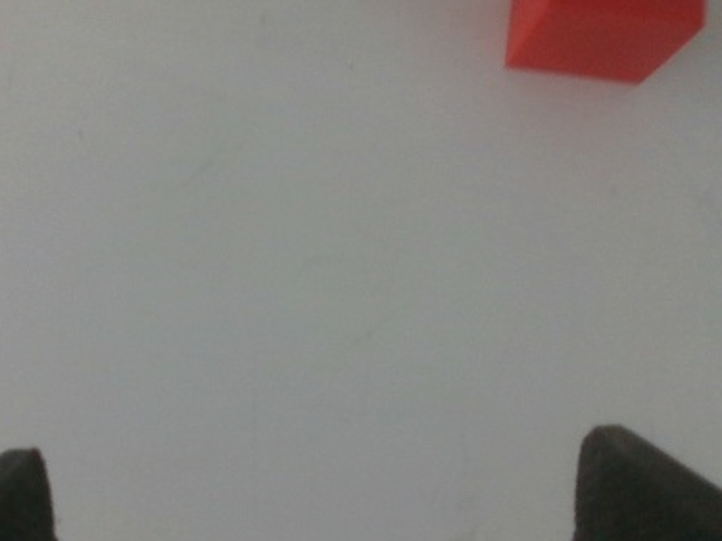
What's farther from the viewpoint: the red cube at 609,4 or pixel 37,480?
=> The red cube at 609,4, I'd say.
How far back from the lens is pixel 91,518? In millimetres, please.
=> Its depth is about 287 millimetres.
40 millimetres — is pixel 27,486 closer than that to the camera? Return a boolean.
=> False
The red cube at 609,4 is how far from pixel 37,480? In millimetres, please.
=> approx 231 millimetres
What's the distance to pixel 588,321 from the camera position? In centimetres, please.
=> About 31.4 centimetres from the camera.
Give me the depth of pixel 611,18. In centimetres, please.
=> 27.6 centimetres from the camera.
